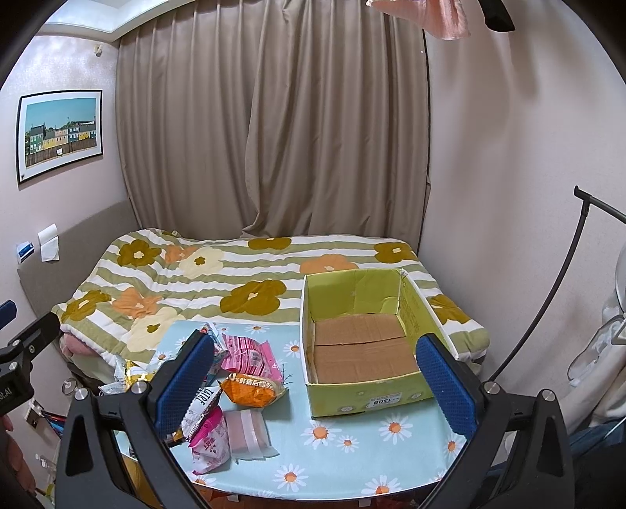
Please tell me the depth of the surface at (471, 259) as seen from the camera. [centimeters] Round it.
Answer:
101 cm
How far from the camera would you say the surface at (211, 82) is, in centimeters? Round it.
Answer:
111 cm
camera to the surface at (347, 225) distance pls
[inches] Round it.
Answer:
64 in
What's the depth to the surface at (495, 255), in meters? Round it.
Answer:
0.83 m
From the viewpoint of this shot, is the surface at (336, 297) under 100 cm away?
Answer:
Yes
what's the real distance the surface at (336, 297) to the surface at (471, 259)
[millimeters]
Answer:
860 mm
